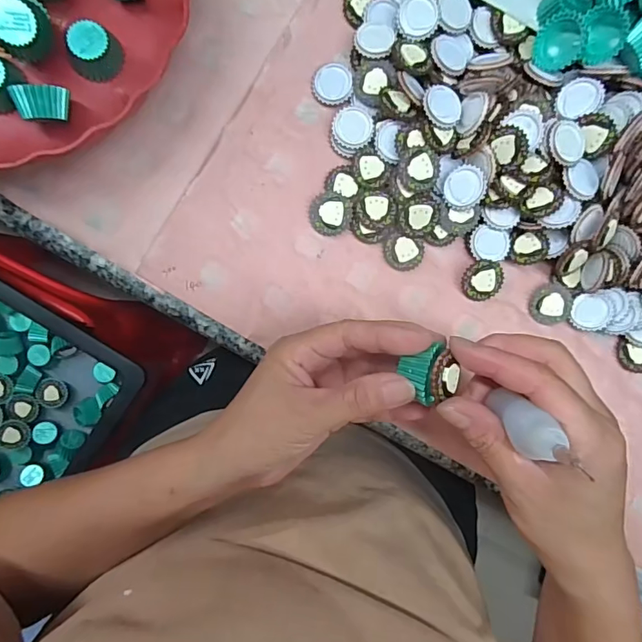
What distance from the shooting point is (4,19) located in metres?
0.28

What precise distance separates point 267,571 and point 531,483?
0.14 metres

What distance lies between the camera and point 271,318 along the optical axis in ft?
1.06

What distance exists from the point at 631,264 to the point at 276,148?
0.832 ft

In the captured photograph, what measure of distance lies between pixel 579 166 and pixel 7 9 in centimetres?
36.2

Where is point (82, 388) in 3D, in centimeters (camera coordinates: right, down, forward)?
(-27.6, 7.8, 54.0)

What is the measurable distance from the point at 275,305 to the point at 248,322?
2.2 cm

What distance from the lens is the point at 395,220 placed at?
32.8cm

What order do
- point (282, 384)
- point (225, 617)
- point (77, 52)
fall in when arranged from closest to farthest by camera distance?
1. point (225, 617)
2. point (282, 384)
3. point (77, 52)

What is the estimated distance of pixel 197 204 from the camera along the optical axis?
12.65 inches

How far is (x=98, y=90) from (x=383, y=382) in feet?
0.90

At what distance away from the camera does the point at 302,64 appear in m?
0.34

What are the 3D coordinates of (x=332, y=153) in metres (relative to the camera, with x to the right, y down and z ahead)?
(0.008, -0.115, 0.331)

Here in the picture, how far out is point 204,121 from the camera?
0.32 metres

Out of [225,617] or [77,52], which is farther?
[77,52]

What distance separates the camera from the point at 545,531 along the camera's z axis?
0.24 m

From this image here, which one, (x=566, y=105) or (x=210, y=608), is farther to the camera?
(x=566, y=105)

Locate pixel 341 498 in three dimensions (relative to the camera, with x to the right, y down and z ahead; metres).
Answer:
(0.014, 0.124, 0.327)

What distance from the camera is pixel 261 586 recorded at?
8.87 inches

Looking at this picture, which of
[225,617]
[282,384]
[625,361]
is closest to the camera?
[225,617]

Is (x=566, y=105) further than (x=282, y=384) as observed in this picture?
Yes

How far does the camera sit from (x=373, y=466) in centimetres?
36.8

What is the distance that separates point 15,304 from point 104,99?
25.3 centimetres
